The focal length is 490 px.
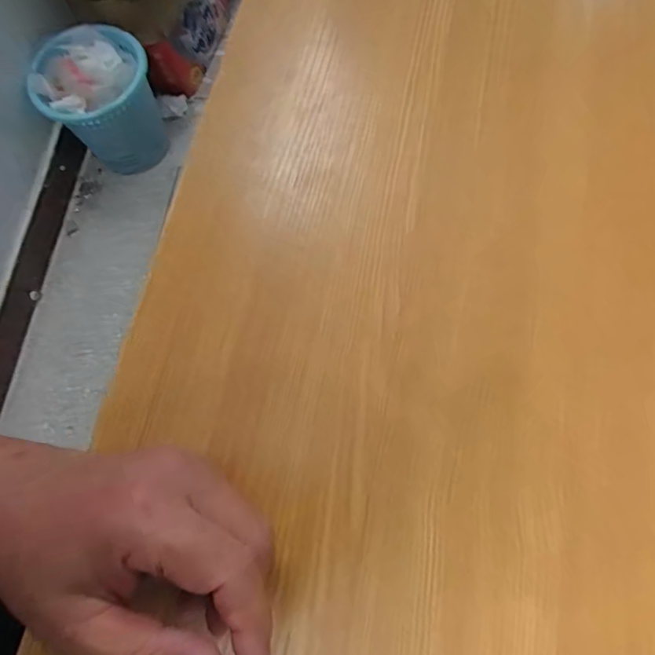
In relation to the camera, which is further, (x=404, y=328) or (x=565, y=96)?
(x=565, y=96)

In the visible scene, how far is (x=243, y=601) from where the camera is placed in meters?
0.182

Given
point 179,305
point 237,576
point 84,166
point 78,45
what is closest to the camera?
point 237,576

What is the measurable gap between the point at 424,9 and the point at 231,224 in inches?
8.24

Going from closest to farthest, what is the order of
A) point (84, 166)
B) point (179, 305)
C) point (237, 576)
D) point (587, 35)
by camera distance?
point (237, 576)
point (179, 305)
point (587, 35)
point (84, 166)

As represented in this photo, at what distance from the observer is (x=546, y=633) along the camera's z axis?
224 mm

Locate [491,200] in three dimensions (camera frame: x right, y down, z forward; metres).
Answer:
(0.097, -0.075, 0.291)

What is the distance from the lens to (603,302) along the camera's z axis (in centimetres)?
27.0

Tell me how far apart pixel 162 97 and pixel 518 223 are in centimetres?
141.4

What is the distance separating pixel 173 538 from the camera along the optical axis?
0.181 m

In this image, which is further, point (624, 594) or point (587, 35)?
point (587, 35)

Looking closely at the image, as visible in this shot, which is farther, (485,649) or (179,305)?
(179,305)

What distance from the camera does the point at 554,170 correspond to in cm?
29.5

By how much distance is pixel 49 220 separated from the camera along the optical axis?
134.4 centimetres

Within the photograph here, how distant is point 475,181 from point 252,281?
14.8 centimetres

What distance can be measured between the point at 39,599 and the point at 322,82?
32.2cm

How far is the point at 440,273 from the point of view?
11.08 inches

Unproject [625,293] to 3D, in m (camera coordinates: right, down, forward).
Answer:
(0.165, -0.019, 0.271)

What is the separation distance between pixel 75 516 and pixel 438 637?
16.9 cm

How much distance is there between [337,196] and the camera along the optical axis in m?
0.306

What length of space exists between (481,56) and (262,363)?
25.4 centimetres

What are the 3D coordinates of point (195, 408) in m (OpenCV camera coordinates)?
(-0.074, 0.045, 0.274)

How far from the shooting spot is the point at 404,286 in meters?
0.283
